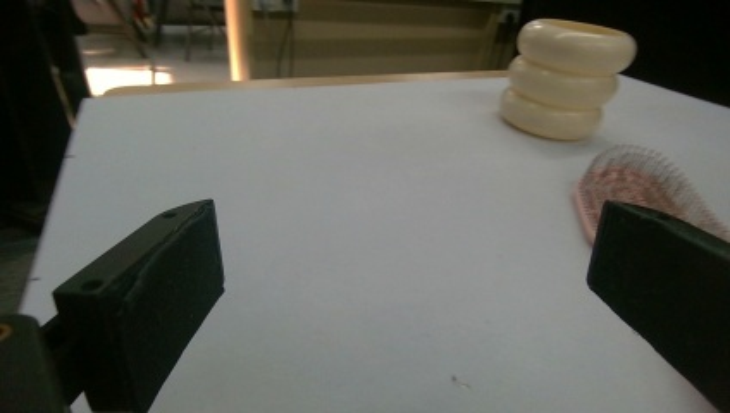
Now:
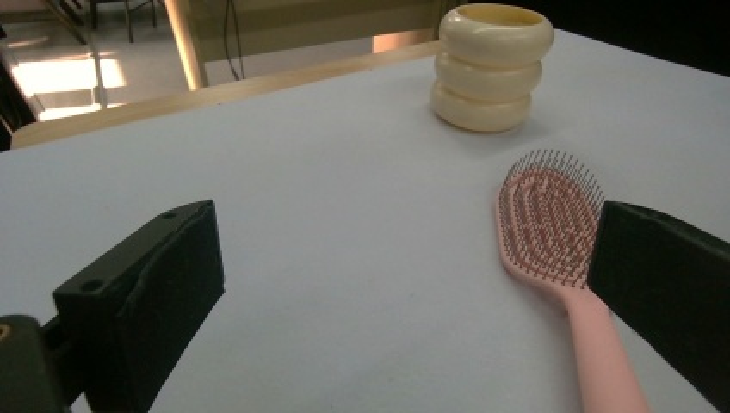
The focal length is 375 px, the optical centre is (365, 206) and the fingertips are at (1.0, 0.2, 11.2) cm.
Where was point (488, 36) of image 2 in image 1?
[569, 41]
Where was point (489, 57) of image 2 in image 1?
[569, 62]
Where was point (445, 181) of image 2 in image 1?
[520, 172]
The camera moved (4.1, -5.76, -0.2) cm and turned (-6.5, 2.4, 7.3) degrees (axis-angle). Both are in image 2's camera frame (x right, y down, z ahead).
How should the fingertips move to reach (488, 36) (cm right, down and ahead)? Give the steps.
Same point in image 1: (569, 41)
Lens distortion: small
Without the rotation = (569, 41) rotated by (6.5, -2.4, -7.3) degrees = (535, -34)
Parallax in y = -34 - 36 = -70 px
Pixels from centre = -34 - 206 = -240 px
Depth = (focal length · move down - pixels from centre · move ahead) / parallax = (375 · (-5.76) - (-240) · (-0.2)) / (-70) = (-2160 - 48) / (-70) = -2208 / (-70) = 31.5 cm
Right of the camera ≈ 10.4 cm
Down from the camera ≈ -14.5 cm
Offset = (right, down, depth) - fingertips = (10.4, -14.5, 31.5) - (1.0, 0.2, 11.2) = (9.4, -14.7, 20.3) cm
Between the fingers? no
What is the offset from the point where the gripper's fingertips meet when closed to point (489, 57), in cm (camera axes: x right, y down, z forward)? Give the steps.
Same point in image 1: (569, 62)
Lens distortion: small
Without the rotation = (569, 62) rotated by (6.5, -2.4, -7.3) degrees = (537, -11)
Parallax in y = -11 - 57 = -68 px
Pixels from centre = -11 - 206 = -217 px
Depth = (focal length · move down - pixels from centre · move ahead) / parallax = (375 · (-5.76) - (-217) · (-0.2)) / (-68) = (-2160 - 43.4) / (-68) = -2203.4 / (-68) = 32.4 cm
Right of the camera ≈ 10.8 cm
Down from the camera ≈ -13.0 cm
Offset = (right, down, depth) - fingertips = (10.8, -13.0, 32.4) - (1.0, 0.2, 11.2) = (9.8, -13.2, 21.2) cm
Between the fingers? no
